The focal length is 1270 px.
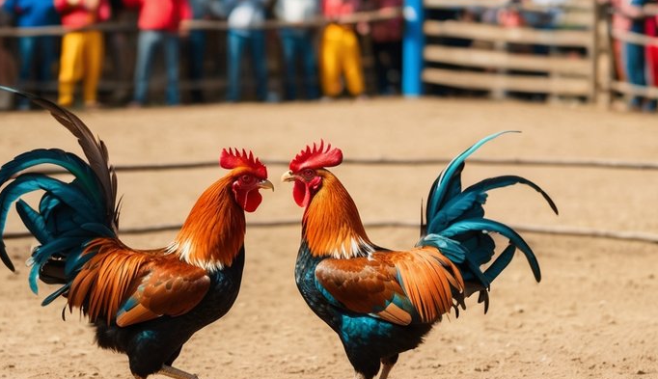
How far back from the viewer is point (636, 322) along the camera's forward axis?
767 centimetres

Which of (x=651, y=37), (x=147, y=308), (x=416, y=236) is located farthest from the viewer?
(x=651, y=37)

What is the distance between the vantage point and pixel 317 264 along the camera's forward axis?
18.3 ft

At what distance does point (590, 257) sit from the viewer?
9.34 metres

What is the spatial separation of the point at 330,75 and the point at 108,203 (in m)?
12.6

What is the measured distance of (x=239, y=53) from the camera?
1789cm

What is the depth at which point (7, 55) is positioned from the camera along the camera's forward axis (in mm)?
16469

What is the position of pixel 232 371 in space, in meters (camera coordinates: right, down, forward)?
(-0.51, 0.97, 6.70)

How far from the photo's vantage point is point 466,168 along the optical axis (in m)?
12.4

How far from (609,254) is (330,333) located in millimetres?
2854

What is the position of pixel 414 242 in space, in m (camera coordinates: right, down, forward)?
(0.64, 0.40, 9.67)

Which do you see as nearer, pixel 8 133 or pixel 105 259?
pixel 105 259

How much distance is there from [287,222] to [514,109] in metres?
8.54

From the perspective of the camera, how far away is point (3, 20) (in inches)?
649

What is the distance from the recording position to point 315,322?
7744 millimetres

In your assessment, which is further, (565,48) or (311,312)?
(565,48)

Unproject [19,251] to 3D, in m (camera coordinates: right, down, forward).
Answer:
(-2.23, 0.45, 9.03)

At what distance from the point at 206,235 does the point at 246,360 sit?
1591 mm

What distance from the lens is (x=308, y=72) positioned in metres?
18.3

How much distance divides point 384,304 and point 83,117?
36.3 feet

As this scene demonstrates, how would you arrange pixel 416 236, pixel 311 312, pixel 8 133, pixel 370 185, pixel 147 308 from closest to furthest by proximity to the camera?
pixel 147 308 → pixel 311 312 → pixel 416 236 → pixel 370 185 → pixel 8 133

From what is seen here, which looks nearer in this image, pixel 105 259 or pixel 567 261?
pixel 105 259

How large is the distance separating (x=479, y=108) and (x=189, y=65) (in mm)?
4696
